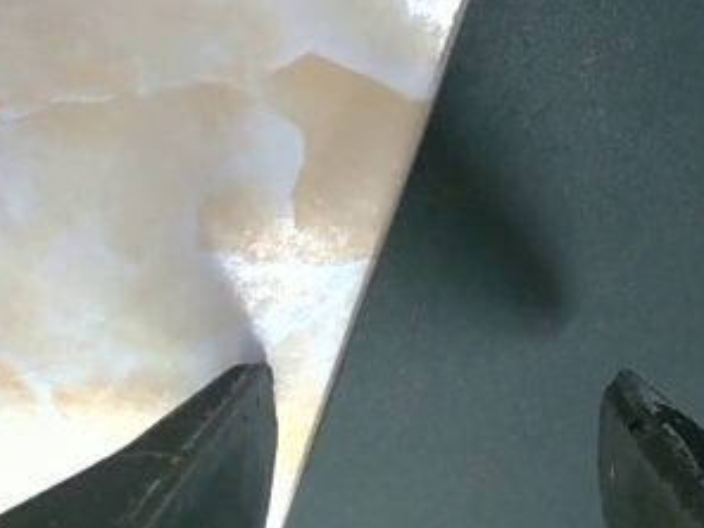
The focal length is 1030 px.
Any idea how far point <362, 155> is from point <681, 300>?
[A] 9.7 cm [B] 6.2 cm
[B]
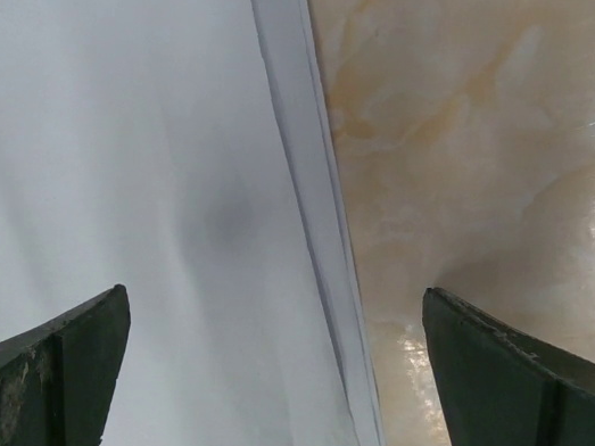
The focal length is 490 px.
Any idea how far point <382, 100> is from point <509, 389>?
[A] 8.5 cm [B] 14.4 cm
[A]
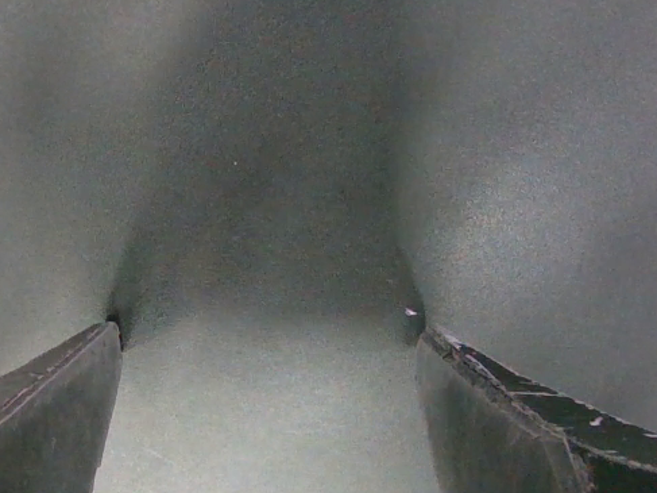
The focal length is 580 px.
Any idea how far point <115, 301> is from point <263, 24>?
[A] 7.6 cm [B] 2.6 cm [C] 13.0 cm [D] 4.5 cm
[A]
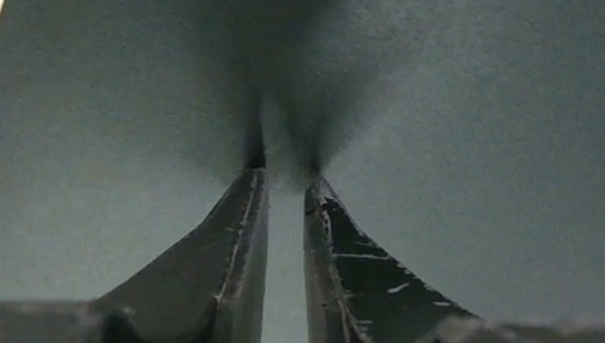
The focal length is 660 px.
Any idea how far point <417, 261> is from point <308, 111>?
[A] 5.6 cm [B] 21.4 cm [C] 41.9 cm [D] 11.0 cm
[A]
